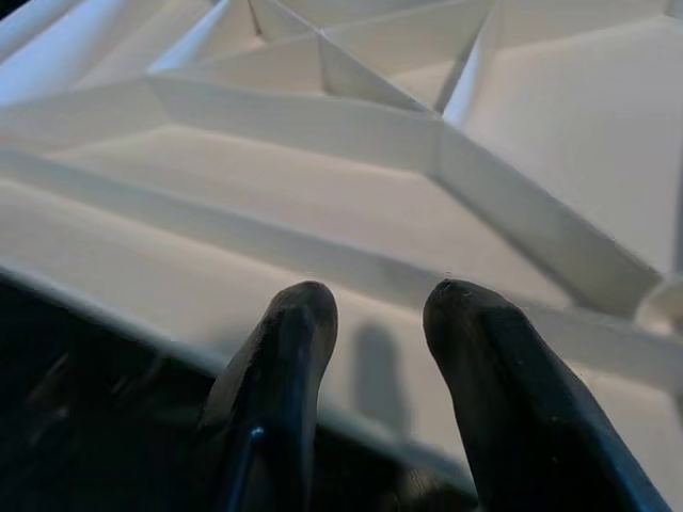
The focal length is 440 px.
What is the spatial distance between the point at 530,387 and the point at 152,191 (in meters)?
0.170

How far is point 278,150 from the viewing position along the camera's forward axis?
0.209 metres

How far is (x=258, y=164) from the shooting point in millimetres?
207

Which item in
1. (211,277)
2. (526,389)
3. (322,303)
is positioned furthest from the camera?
(211,277)

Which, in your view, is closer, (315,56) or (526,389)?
(526,389)

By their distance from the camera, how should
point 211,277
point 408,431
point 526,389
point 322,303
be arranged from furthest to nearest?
point 211,277 > point 408,431 > point 322,303 > point 526,389

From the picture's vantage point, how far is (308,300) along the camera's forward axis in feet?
0.276

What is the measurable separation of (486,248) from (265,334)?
0.364 feet

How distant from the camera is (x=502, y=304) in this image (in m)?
0.078

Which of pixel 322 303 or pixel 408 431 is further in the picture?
pixel 408 431

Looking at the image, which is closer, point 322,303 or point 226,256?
point 322,303

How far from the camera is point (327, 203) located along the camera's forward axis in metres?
0.183

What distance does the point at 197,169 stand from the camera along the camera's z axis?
0.705 ft

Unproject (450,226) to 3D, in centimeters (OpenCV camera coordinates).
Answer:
(4.1, -1.1, 17.0)

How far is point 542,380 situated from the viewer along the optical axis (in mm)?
61

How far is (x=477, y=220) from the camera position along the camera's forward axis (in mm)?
167

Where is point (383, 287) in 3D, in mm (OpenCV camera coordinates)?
(13, 11, 153)

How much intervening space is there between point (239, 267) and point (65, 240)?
0.280ft

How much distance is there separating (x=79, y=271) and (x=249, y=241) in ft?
0.253

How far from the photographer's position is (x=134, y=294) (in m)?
0.171

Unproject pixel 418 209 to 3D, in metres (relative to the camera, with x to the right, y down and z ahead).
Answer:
(0.030, -0.019, 0.179)
